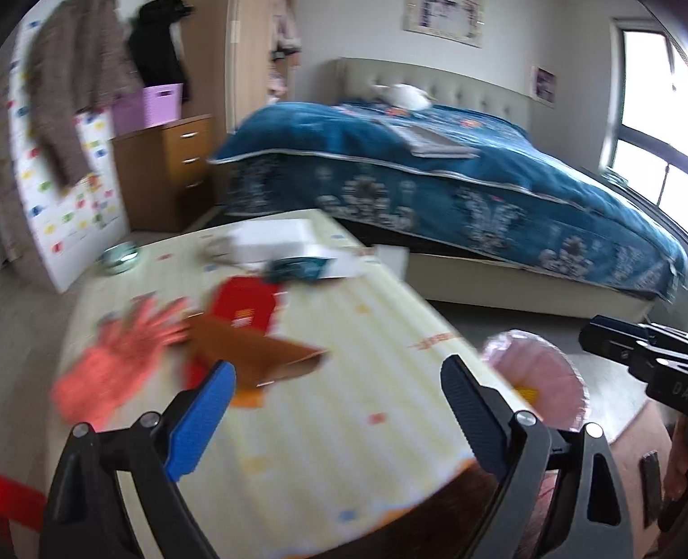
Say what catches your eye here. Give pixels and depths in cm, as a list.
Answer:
- white box [271, 242]: 34.1 cm
- small round dish [120, 256]: 31.6 cm
- red packet [244, 301]: 28.4 cm
- blue quilt [473, 175]: 51.4 cm
- yellow striped table [338, 436]: 18.0 cm
- orange glove [118, 359]: 19.4 cm

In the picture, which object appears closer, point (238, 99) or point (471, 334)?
point (471, 334)

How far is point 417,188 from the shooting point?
1.815ft

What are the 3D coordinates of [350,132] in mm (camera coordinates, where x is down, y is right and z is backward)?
(-297, 15, -507)

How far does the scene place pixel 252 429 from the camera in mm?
177

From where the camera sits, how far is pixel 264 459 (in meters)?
0.159

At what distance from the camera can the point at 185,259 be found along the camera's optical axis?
13.92 inches

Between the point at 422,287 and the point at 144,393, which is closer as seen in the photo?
the point at 144,393

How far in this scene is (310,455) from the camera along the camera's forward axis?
0.166m

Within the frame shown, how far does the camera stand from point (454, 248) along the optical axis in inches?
25.99

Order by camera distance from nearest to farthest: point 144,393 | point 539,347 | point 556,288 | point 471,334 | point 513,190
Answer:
point 144,393
point 539,347
point 513,190
point 556,288
point 471,334

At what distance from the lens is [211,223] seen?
135.6cm

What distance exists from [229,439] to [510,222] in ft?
2.205

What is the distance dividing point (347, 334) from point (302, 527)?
0.179 metres

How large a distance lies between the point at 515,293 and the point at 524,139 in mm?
1782

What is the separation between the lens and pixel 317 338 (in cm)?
25.9

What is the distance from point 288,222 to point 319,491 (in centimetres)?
33.2

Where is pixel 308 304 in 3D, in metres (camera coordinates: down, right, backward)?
(0.027, -0.038, -0.297)
